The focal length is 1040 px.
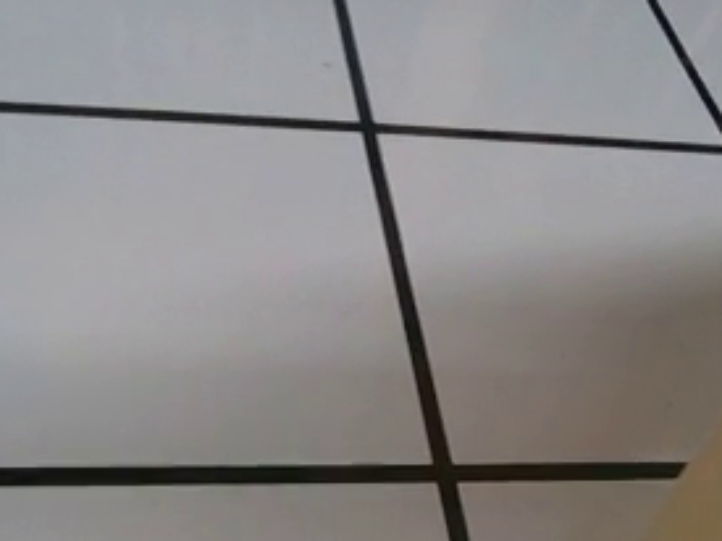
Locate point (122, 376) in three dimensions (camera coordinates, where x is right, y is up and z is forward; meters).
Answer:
(-0.044, -0.020, 0.190)

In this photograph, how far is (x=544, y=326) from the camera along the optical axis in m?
0.220

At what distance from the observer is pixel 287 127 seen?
0.252 m

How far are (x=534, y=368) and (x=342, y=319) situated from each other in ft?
0.132

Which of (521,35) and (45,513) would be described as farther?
(521,35)

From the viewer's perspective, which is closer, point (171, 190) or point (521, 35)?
point (171, 190)

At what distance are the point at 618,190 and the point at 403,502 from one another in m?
0.112

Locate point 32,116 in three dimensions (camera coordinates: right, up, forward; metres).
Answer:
(-0.075, 0.035, 0.238)

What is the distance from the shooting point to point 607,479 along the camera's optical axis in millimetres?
195

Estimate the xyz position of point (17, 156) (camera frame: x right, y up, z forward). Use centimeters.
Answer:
(-7.5, 2.5, 22.8)

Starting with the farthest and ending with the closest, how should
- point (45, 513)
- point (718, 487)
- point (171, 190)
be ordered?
point (171, 190)
point (45, 513)
point (718, 487)

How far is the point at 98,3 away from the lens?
0.274m

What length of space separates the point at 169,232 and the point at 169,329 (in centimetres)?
2.7

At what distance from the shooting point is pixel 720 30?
1.065 feet

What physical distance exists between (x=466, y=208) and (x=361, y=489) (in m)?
0.084

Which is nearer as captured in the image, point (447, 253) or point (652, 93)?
point (447, 253)

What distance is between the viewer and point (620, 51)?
0.998 ft

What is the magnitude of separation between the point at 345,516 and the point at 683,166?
0.469ft

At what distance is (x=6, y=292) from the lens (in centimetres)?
20.0

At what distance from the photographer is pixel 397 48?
0.934 feet

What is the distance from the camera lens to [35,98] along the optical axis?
0.243 m

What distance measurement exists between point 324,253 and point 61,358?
61 millimetres

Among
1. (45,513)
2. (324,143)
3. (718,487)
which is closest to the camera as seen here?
(718,487)
